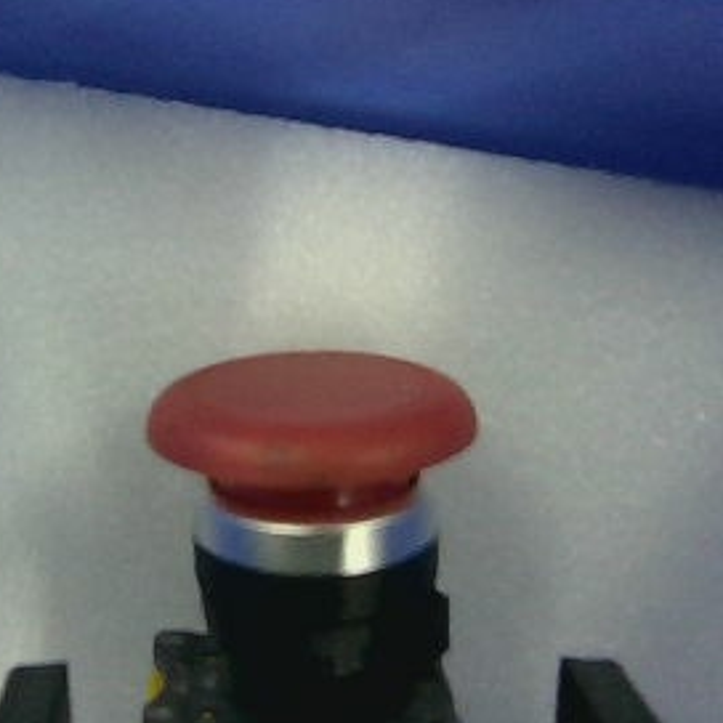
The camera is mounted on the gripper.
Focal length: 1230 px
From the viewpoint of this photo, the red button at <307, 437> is 137 mm away.
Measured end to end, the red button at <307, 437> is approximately 38 mm.
